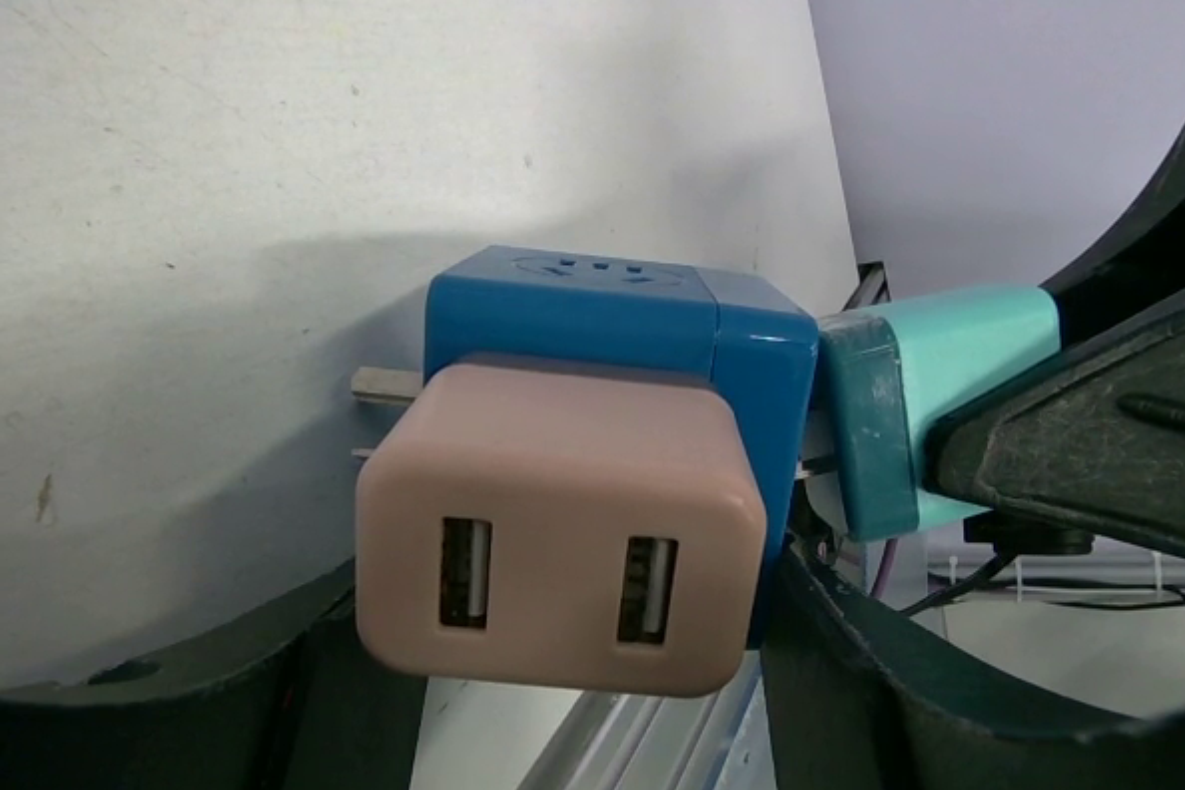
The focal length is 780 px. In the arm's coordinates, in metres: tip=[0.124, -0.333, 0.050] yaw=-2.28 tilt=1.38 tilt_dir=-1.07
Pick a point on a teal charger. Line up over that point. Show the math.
Teal charger: pixel (928, 409)
Where the gripper would land: (436, 548)
Offset right in the image ~ 0.009 m
Offset up in the image ~ 0.020 m
Image right, in the arm's axes = (cos(yaw), sin(yaw)) = (cos(-2.28), sin(-2.28)) = (-0.651, -0.759)
Image up, in the arm's axes = (-sin(yaw), cos(yaw)) = (0.759, -0.651)
Move = offset right * image right + offset up * image up = 0.009 * (-0.651, -0.759) + 0.020 * (0.759, -0.651) = (0.009, -0.020) m
Goal = tip + move = (0.124, -0.333) + (0.009, -0.020) = (0.133, -0.353) m
Length of the move = sqrt(0.009**2 + (-0.020)**2) = 0.022 m
Lined up before moving (within 0.02 m)? 0.022 >= 0.02, so no
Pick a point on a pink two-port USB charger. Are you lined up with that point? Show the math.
Pink two-port USB charger: pixel (559, 529)
Where the gripper would land: (436, 548)
Offset right in the image ~ -0.060 m, after correcting for the viewing angle (in raw pixels, the point is right of the landing spot)
Offset up in the image ~ -0.010 m, after correcting for the viewing angle (in raw pixels, the point is above the landing spot)
Image right, in the arm's axes = (cos(yaw), sin(yaw)) = (cos(-2.28), sin(-2.28)) = (-0.651, -0.759)
Image up, in the arm's axes = (-sin(yaw), cos(yaw)) = (0.759, -0.651)
Move = offset right * image right + offset up * image up = -0.060 * (-0.651, -0.759) + (-0.010) * (0.759, -0.651) = (0.031, 0.052) m
Goal = tip + move = (0.124, -0.333) + (0.031, 0.052) = (0.155, -0.281) m
Length of the move = sqrt(0.031**2 + 0.052**2) = 0.061 m
Lined up (within 0.02 m)? 0.061 >= 0.02, so no
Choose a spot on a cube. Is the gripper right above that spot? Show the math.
Cube: pixel (599, 310)
Where the gripper would land: (436, 548)
Offset right in the image ~ -0.039 m, after correcting for the viewing angle (in raw pixels, the point is right of the landing spot)
Offset up in the image ~ 0.026 m
Image right, in the arm's axes = (cos(yaw), sin(yaw)) = (cos(-2.28), sin(-2.28)) = (-0.651, -0.759)
Image up, in the arm's axes = (-sin(yaw), cos(yaw)) = (0.759, -0.651)
Move = offset right * image right + offset up * image up = -0.039 * (-0.651, -0.759) + 0.026 * (0.759, -0.651) = (0.045, 0.013) m
Goal = tip + move = (0.124, -0.333) + (0.045, 0.013) = (0.169, -0.320) m
Length of the move = sqrt(0.045**2 + 0.013**2) = 0.047 m
Lined up (within 0.02 m)? 0.047 >= 0.02, so no
